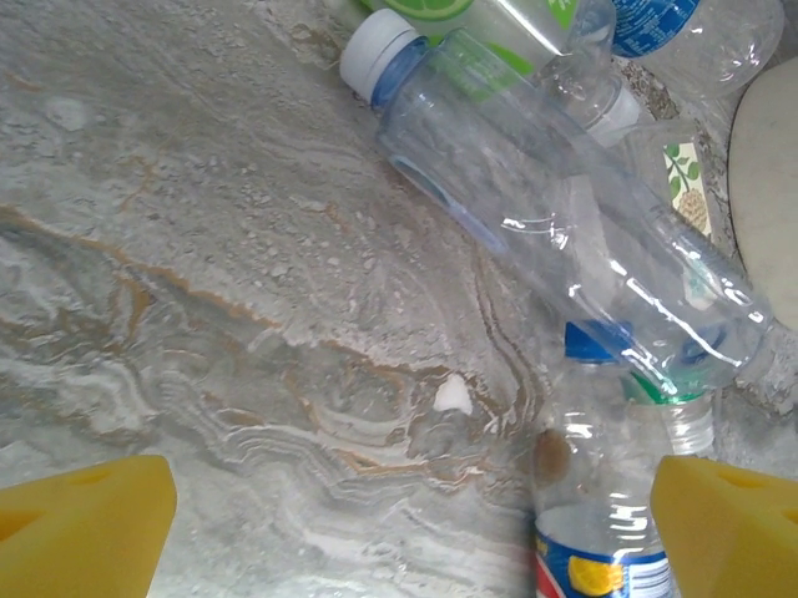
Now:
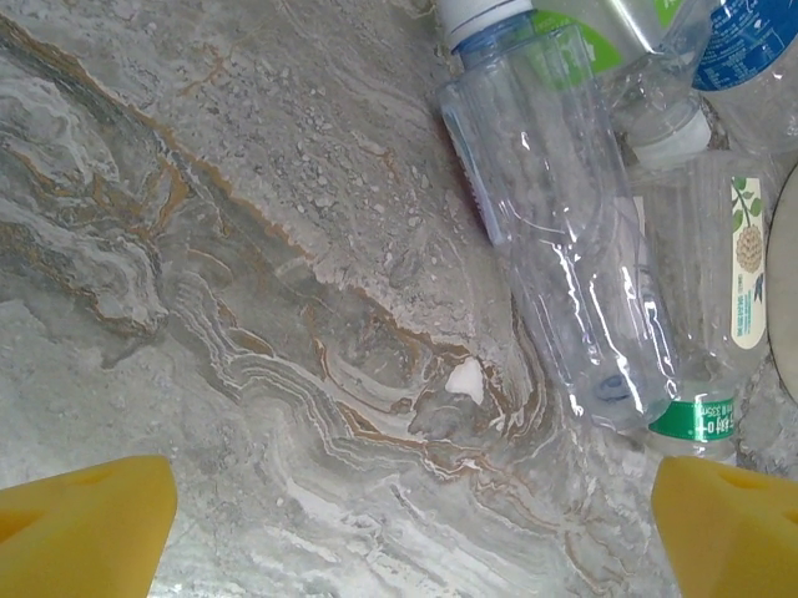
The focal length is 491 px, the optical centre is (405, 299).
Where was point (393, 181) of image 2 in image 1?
[341, 231]
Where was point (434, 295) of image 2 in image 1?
[404, 327]
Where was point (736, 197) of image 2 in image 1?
[670, 165]
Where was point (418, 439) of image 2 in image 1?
[418, 461]
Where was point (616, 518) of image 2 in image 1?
[625, 482]
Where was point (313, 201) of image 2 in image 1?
[268, 273]
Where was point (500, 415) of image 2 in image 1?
[492, 418]
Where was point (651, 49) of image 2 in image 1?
[558, 52]
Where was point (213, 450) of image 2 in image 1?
[229, 523]
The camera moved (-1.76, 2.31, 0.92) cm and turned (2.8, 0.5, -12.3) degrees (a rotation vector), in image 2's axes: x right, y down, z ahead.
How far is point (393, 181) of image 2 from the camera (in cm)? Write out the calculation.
Same point in image 1: (341, 231)
Lens distortion: small
Without the rotation = (341, 231) rotated by (-2.8, -0.5, 12.3) degrees = (350, 243)
Shift in y = 243 - 181 = 62 px
Pixels from centre = 243 - 299 = -56 px
Depth = (focal length * move down - pixels from centre * move ahead) / shift = (491 * 2.31 - (-56) * 0.92) / 62 = (1134.21 - (-51.52)) / 62 = 1185.73 / 62 = 19.1 cm
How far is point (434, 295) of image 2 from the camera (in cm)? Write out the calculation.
Same point in image 1: (404, 327)
Lens distortion: small
Without the rotation = (404, 327) rotated by (-2.8, -0.5, 12.3) degrees = (391, 350)
Shift in y = 350 - 295 = 55 px
Pixels from centre = 350 - 299 = 51 px
Depth = (focal length * move down - pixels from centre * move ahead) / shift = (491 * 2.31 - 51 * 0.92) / 55 = (1134.21 - 46.92) / 55 = 1087.29 / 55 = 19.8 cm
